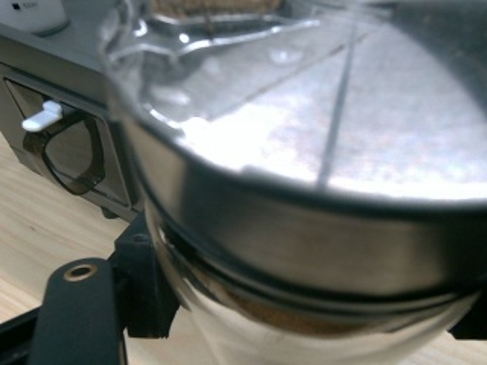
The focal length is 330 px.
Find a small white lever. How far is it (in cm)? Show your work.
Position in the image: (41, 117)
Opposite edges: (28, 132), (59, 105)
Span in the image = √((59 - 28)² + (132 - 105)²) = 41 px
Real span ≈ 2.0 cm
Distance = focal length × real span / span in the image = 330 × 2.0 / 41 = 16.1 cm
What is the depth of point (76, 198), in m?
0.276
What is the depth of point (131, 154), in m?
0.187
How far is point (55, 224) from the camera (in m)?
0.255
